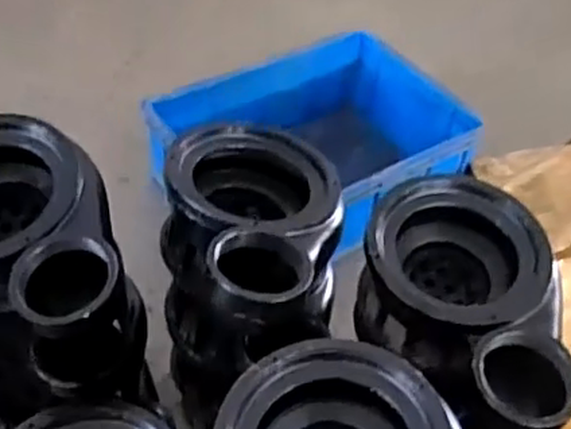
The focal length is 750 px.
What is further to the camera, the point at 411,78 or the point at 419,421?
the point at 411,78

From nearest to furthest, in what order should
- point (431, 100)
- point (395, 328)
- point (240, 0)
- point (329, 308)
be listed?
point (395, 328), point (329, 308), point (431, 100), point (240, 0)

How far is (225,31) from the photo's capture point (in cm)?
152.9

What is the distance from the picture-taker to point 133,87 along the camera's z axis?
1.40 m

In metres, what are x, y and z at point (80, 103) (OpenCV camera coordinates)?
(-0.372, -0.201, 1.375)

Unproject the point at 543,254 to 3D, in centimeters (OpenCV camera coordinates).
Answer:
(20.1, 3.1, 58.0)

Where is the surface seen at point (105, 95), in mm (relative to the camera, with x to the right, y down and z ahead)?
(-326, -216, 1374)

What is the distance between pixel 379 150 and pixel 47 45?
63.6cm

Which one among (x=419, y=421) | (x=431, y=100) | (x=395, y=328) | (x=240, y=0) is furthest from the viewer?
(x=240, y=0)

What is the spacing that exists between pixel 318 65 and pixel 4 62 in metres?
0.59

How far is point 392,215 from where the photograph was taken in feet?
1.94

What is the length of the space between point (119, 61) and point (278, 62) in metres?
0.40

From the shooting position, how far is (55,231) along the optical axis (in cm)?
56.7

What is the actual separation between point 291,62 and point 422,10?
741mm

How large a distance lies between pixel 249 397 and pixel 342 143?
0.76 m

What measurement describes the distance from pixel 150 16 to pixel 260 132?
0.86 meters

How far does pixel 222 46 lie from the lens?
1.53 m

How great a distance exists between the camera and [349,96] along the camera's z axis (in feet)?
3.86

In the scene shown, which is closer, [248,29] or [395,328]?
[395,328]

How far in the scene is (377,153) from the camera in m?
1.19

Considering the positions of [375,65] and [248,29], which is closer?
[375,65]

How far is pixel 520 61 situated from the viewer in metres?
1.80

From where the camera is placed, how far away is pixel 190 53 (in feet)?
4.87
